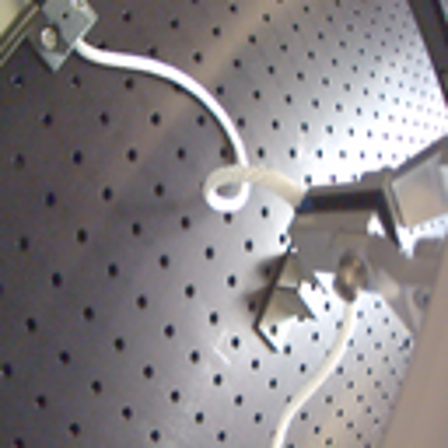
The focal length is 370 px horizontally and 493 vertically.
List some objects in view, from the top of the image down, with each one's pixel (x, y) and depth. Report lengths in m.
metal bracket: [61, 22], 0.187 m
white cable: [103, 57], 0.206 m

